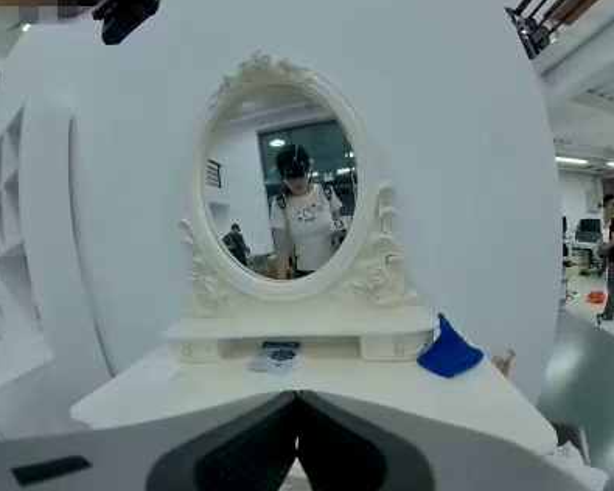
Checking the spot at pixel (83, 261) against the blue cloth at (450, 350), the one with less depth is the blue cloth at (450, 350).
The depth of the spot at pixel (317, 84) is 58 centimetres.
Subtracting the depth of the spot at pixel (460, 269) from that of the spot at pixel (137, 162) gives 15 centimetres.
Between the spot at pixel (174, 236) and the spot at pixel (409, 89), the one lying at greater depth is the spot at pixel (174, 236).
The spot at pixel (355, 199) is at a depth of 62 centimetres.
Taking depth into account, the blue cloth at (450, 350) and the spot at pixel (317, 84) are 72 centimetres apart.
